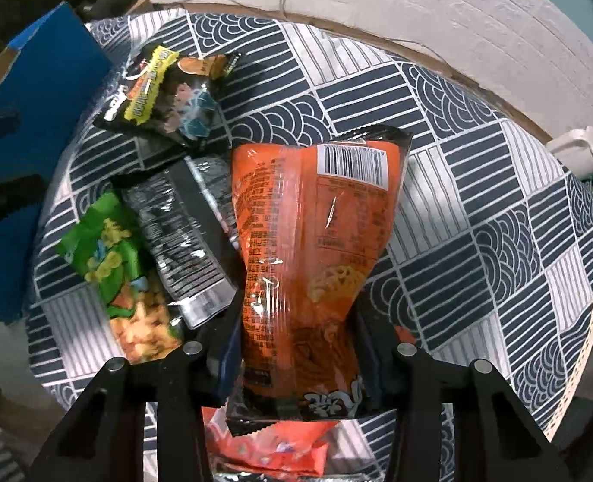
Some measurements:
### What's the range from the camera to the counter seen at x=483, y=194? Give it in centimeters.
17.6

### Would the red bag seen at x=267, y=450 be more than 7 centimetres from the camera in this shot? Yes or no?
Yes.

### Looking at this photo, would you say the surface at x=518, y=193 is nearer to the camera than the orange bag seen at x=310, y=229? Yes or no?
No.

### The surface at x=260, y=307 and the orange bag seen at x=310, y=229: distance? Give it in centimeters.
3.2

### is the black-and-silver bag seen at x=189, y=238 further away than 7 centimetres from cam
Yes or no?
Yes.

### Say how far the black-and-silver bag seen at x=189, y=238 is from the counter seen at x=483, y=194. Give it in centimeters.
21.6

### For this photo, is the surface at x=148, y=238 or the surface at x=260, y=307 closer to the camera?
surface at x=260, y=307

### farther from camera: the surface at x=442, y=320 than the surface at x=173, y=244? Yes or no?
Yes.

